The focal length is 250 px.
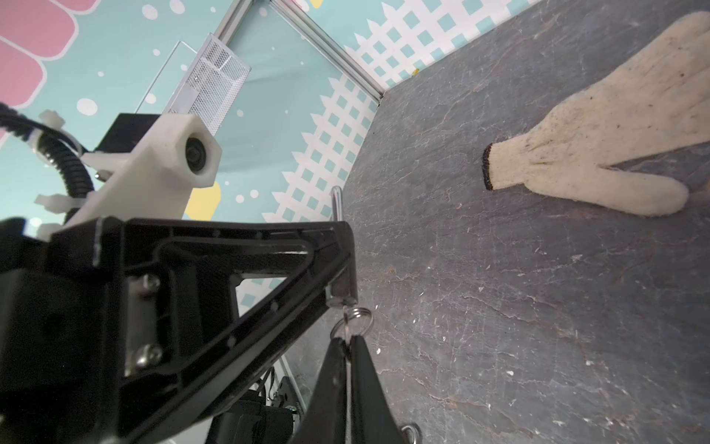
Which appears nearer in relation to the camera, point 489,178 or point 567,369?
point 567,369

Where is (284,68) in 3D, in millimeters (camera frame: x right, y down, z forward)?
(-176, -368, 676)

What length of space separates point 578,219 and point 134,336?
32.0cm

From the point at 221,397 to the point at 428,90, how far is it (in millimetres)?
594

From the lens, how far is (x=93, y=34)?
0.497 m

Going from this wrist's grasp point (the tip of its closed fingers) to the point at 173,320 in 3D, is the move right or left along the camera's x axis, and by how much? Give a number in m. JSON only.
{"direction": "left", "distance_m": 0.057}

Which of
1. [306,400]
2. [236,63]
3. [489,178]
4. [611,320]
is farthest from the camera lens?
[236,63]

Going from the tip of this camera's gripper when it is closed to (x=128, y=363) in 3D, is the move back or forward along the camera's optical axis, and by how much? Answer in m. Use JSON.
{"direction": "back", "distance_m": 0.024}

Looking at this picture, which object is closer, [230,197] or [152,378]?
[152,378]

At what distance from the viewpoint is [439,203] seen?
0.378m

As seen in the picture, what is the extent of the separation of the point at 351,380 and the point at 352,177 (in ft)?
1.995

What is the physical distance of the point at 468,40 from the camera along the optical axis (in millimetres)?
532

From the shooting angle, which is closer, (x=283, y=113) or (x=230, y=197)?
(x=230, y=197)

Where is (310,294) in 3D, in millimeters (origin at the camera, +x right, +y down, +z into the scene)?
(-13, 27, 86)

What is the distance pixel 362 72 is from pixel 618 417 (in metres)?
0.807

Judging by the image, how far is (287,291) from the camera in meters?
0.087

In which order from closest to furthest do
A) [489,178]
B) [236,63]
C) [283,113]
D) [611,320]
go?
[611,320]
[489,178]
[236,63]
[283,113]

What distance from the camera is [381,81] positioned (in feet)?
2.526

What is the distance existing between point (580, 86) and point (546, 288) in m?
0.221

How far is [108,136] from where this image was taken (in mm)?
129

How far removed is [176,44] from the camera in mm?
560

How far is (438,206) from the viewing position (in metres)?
0.377

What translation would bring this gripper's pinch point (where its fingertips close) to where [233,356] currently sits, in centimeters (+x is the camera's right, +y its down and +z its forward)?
(-3.4, -1.0, -2.0)

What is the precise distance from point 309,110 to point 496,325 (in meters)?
0.658

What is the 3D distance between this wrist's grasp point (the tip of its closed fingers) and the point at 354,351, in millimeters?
12

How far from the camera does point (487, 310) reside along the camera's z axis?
0.260 meters

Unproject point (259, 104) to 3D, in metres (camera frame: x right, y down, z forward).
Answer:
(-0.235, -0.265, 0.653)
